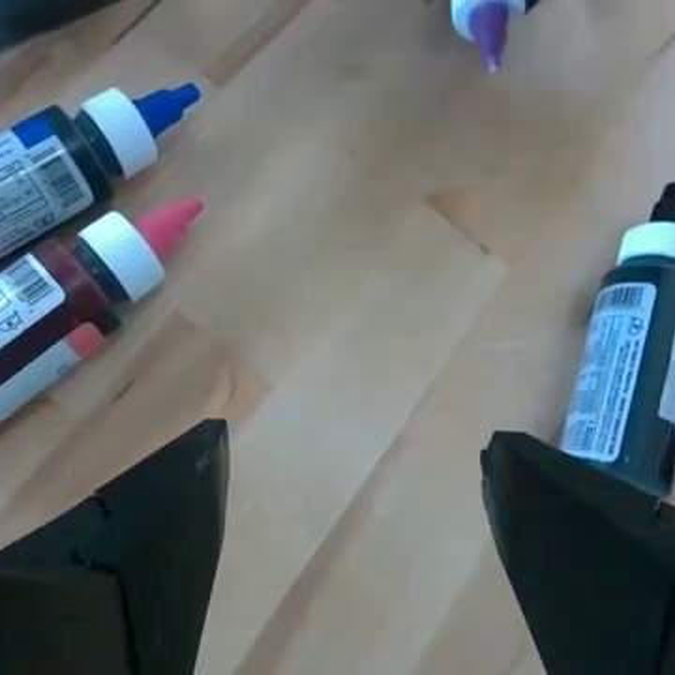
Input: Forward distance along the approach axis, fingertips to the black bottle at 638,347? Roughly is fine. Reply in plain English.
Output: To be level with the black bottle at 638,347, the gripper must still advance 9 cm.
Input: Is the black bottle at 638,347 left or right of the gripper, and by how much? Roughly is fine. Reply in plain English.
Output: Taken left-right from the claw, the black bottle at 638,347 is located 10 cm right.
